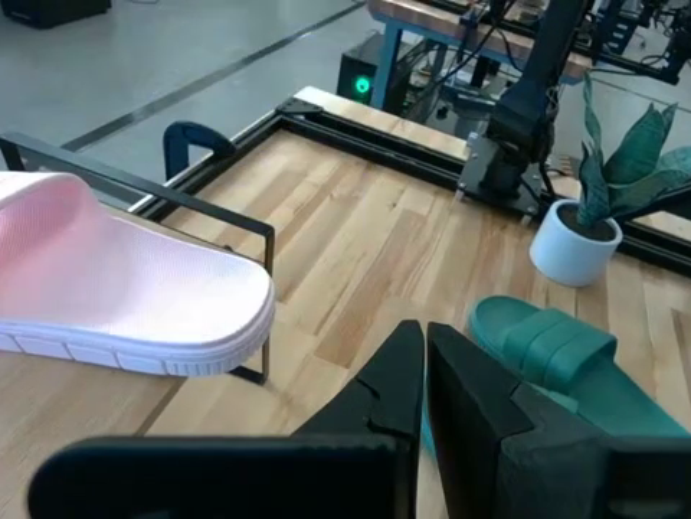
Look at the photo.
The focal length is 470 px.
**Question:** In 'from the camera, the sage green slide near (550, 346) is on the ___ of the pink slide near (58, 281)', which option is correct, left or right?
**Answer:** right

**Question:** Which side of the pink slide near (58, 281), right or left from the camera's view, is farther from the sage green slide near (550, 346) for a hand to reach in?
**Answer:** left

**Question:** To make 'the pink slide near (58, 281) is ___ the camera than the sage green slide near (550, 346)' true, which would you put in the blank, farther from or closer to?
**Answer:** closer to

